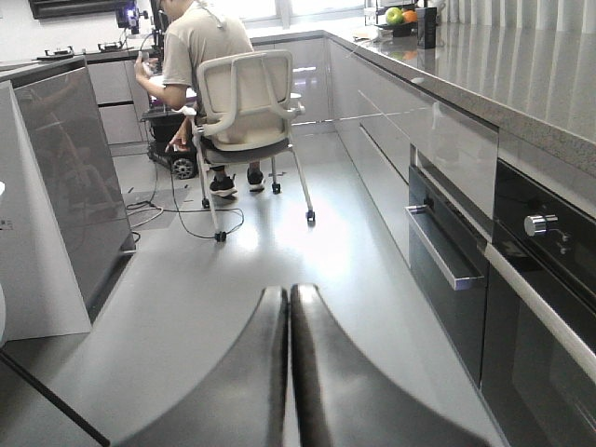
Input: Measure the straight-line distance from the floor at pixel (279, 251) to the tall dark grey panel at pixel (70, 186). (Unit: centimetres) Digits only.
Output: 91.5
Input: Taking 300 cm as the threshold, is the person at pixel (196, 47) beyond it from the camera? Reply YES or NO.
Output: NO.
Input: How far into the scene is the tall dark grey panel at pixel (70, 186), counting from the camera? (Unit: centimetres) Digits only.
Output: 168.1
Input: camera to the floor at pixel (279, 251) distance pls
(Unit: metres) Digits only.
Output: 2.116
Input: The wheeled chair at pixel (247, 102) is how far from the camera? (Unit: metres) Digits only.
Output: 1.906
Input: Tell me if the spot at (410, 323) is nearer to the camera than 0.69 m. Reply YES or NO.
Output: NO.
